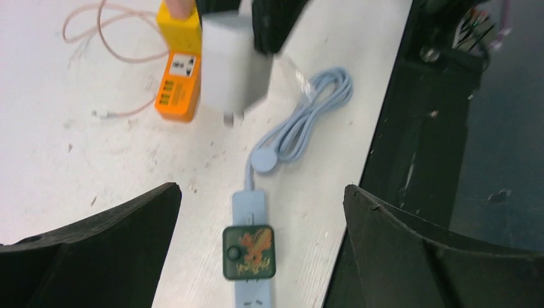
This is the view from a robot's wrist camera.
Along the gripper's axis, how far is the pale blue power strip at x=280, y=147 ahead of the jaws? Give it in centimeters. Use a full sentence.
The approach-axis offset between the TCP and the pale blue power strip at x=280, y=147 is 17.3 cm.
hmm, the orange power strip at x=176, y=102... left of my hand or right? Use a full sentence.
The orange power strip at x=176, y=102 lies to the gripper's left.
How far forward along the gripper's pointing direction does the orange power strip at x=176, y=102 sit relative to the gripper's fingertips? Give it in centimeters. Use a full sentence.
The axial distance from the jaws to the orange power strip at x=176, y=102 is 22.9 cm.
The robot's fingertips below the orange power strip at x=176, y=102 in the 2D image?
Yes.
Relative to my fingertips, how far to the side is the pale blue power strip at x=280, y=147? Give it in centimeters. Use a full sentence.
To line the gripper up with the pale blue power strip at x=280, y=147, it needs to move 1.7 cm right.
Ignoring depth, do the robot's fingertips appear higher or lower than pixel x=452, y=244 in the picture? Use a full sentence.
In the picture, the robot's fingertips appear higher than pixel x=452, y=244.
